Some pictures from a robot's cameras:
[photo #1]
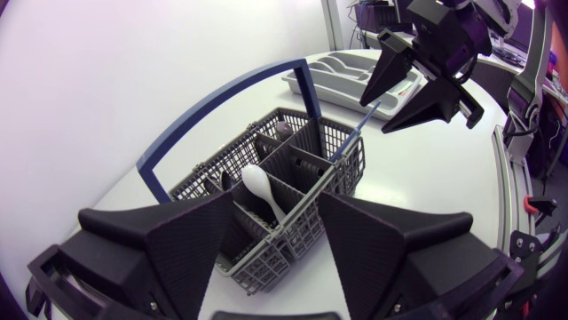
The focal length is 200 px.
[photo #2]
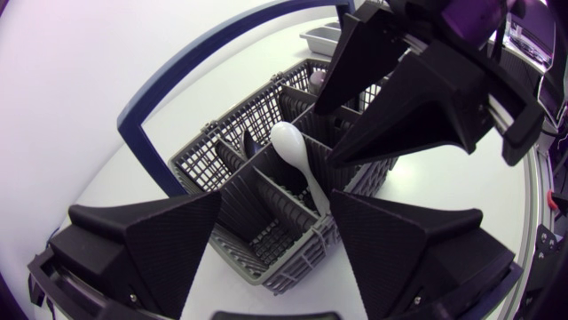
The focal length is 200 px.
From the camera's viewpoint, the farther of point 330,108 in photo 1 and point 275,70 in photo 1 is point 330,108 in photo 1.
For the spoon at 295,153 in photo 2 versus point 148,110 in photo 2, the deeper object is the spoon at 295,153 in photo 2.
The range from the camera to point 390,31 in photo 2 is 10cm.
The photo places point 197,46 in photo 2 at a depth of 8cm.
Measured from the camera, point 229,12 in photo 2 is 59cm away.
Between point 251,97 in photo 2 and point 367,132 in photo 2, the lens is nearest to point 367,132 in photo 2.
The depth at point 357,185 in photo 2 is 14cm.
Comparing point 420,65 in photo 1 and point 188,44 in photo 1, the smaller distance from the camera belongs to point 420,65 in photo 1.
